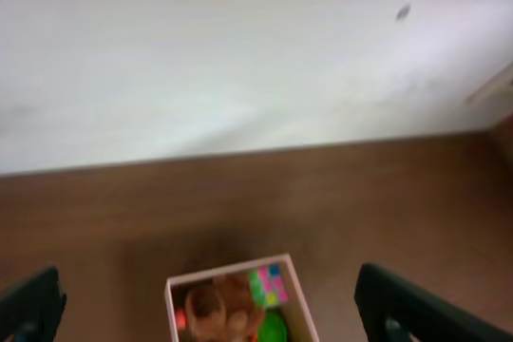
<question>teleop check: sideways distance from claw to the box at x=293, y=309? Tell me briefly.</question>
<answer>Probably 118 millimeters right.</answer>
<question>If we only count the gripper's forward direction, how far is the box at x=293, y=309 from the fingertips? Tell me briefly.</question>
<answer>Something like 255 millimeters.</answer>
<question>gripper cam: up or down to line up with the box at x=293, y=309? Tell me briefly.</question>
<answer>Move down in the image.</answer>
